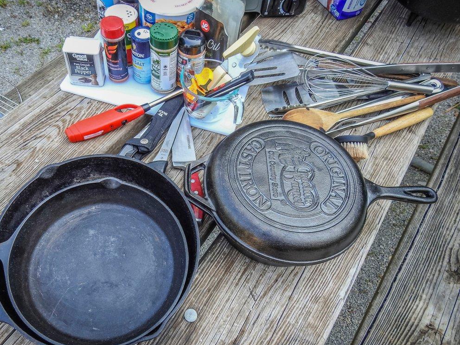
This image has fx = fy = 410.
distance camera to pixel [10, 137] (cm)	75.2
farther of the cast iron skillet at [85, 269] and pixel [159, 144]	pixel [159, 144]
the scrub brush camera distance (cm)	76.7
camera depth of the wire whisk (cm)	83.7
